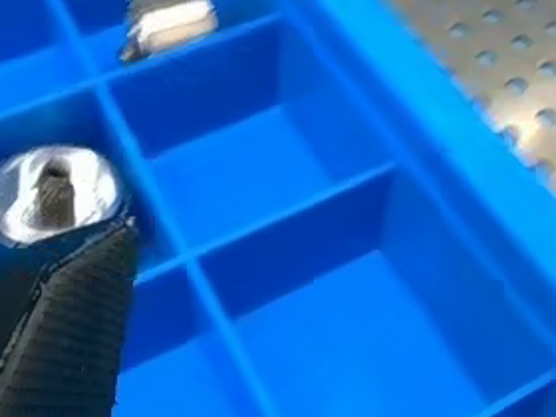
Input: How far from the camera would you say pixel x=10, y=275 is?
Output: Approx. 3.2 inches
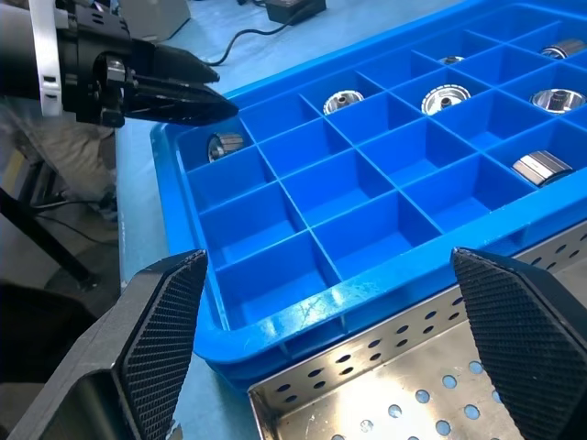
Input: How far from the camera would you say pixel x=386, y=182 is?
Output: Approx. 8.8 inches
